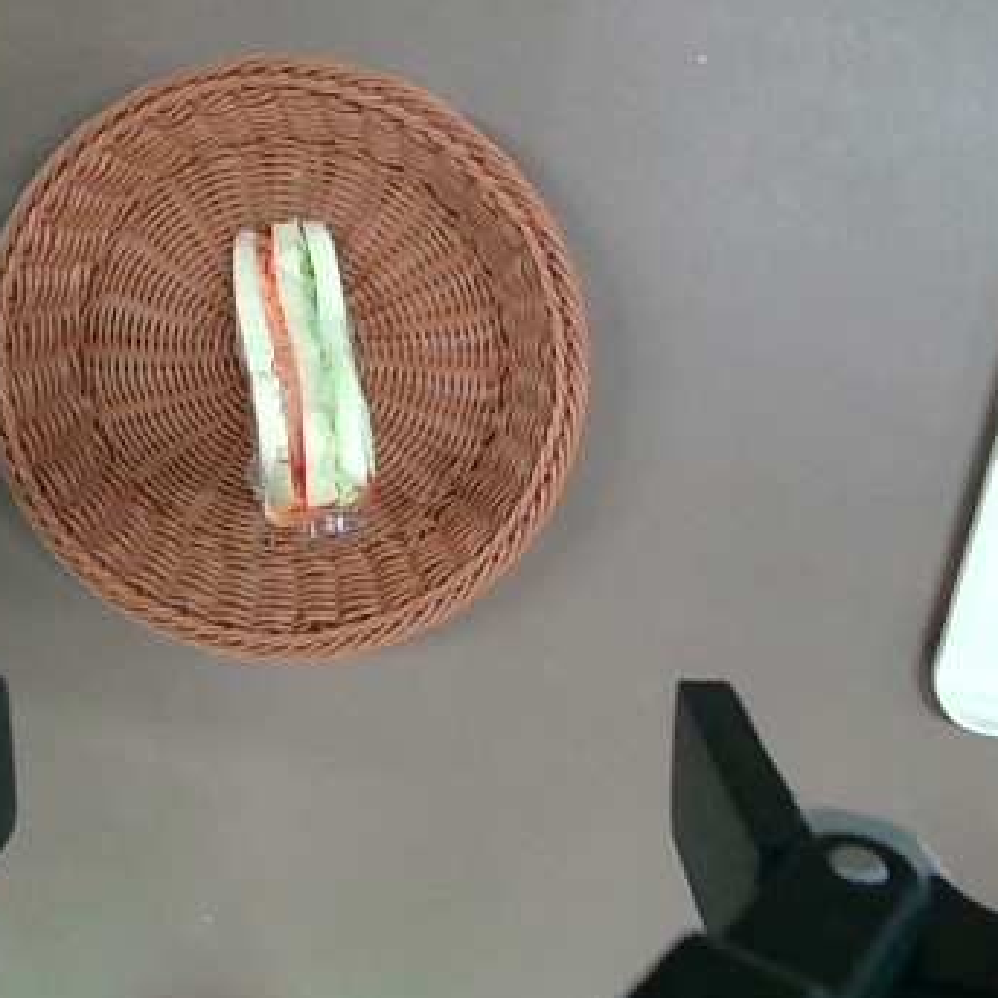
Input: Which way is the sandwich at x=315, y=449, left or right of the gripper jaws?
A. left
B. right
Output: A
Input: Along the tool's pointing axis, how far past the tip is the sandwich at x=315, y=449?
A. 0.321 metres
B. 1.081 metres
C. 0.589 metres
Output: A
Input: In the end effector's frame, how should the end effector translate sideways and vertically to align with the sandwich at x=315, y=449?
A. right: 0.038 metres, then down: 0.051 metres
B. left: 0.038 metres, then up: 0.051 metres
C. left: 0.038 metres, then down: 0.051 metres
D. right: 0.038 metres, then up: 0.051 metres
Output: C
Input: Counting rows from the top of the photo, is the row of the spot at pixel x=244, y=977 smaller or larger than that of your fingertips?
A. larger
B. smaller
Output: A
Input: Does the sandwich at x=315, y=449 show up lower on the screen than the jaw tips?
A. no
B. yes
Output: A
